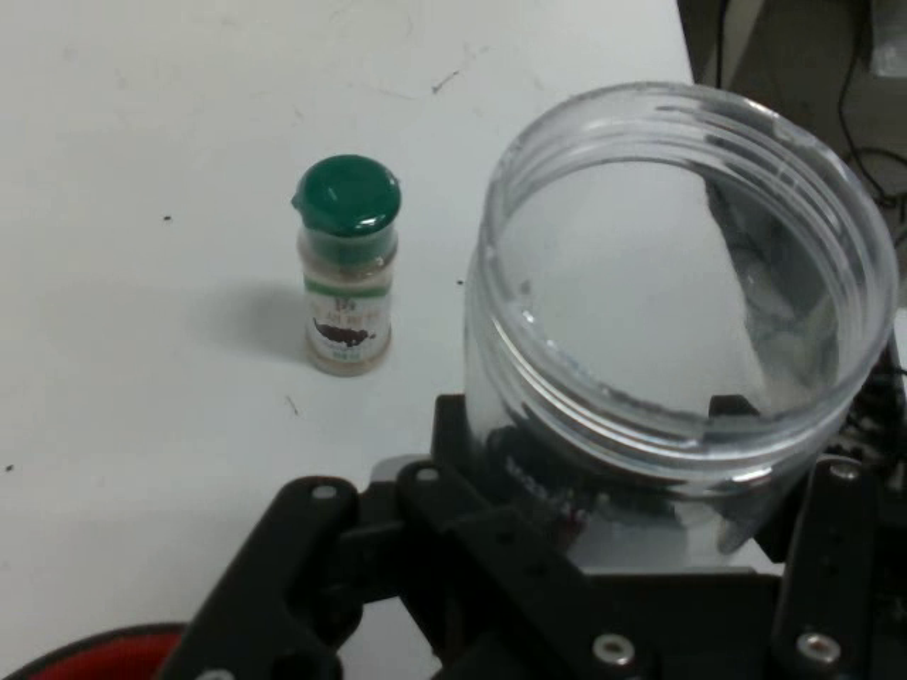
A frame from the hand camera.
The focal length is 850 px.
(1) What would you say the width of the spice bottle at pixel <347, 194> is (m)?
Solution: 0.033
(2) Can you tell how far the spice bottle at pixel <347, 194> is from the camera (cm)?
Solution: 30.1
